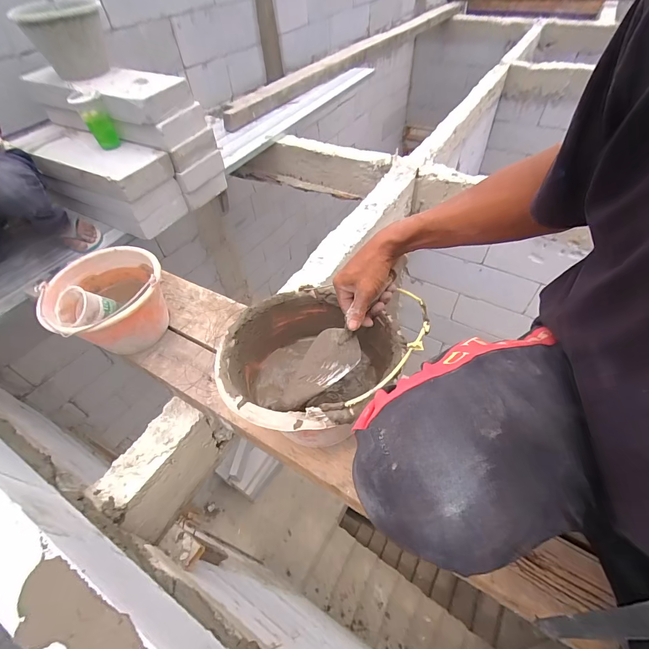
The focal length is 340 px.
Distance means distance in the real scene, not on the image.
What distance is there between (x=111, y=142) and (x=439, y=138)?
1448 millimetres

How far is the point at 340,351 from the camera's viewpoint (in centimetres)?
54.7

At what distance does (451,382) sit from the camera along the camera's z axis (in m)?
0.244

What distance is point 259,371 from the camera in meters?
0.653

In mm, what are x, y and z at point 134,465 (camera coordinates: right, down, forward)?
(-402, 298, 727)

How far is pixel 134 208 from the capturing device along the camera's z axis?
112.2 centimetres

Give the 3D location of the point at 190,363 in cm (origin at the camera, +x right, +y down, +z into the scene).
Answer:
(-30.7, 9.0, 78.7)

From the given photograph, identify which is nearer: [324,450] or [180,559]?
[324,450]

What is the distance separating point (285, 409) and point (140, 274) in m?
0.588

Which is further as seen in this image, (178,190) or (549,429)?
(178,190)

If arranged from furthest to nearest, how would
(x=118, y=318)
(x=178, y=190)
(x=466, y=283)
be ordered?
1. (x=466, y=283)
2. (x=178, y=190)
3. (x=118, y=318)

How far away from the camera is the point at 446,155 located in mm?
1826

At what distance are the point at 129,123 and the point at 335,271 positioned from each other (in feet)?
2.682

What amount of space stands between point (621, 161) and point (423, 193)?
142.7 centimetres

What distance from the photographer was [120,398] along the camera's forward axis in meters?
2.361

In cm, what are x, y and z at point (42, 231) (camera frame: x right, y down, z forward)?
(-96.4, -31.8, 117.4)

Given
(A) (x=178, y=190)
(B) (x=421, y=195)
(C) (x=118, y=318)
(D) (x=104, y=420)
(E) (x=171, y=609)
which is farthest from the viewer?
(D) (x=104, y=420)

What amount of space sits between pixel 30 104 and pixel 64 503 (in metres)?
1.505

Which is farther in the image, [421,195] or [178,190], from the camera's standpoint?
[421,195]

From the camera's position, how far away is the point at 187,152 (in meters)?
1.176

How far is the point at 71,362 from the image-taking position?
6.472 ft

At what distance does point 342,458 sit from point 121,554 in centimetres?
40.4

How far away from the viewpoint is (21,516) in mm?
448
